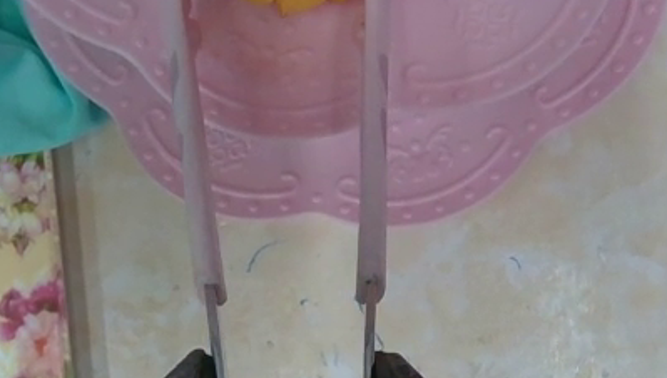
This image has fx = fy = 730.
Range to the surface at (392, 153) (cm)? The surface at (392, 153) sits about 30.1 cm away.
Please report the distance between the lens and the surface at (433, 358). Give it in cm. 30.4 cm or so.
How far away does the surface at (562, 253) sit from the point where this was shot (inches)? Maybe 11.9 in.
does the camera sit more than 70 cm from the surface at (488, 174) no
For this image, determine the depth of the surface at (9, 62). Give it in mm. 294 mm.
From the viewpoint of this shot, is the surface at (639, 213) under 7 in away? no
